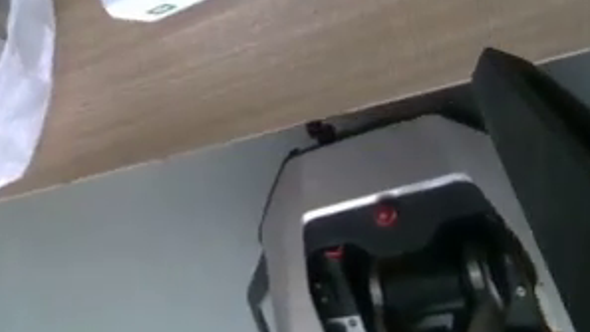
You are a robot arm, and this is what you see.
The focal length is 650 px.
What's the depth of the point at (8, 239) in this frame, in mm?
1642 millimeters or so.
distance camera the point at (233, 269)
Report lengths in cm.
It's roughly 137.6 centimeters from the lens.
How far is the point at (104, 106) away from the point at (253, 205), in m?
~0.839 meters
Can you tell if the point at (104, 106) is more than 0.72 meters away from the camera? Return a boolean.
false
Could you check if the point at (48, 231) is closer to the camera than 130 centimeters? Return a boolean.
false
